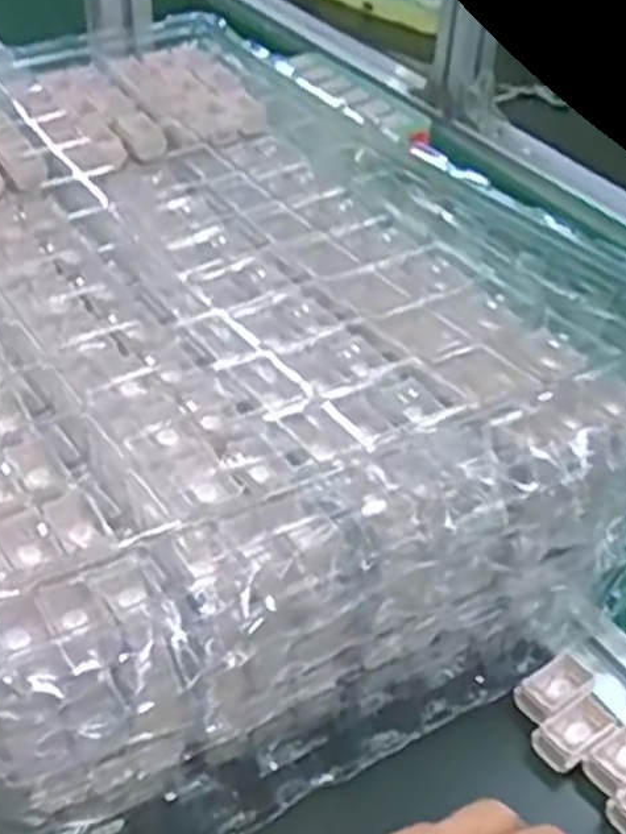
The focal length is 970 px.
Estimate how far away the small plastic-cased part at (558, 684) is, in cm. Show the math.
Endpoints: (519, 710), (584, 666)
Physical size ≈ 3.7 cm
Size in the image = sqrt((584 - 519)^2 + (710 - 666)^2) = 78 px
Depth = focal length * physical size / size in the image = 970 * 3.7 / 78 = 46.0 cm
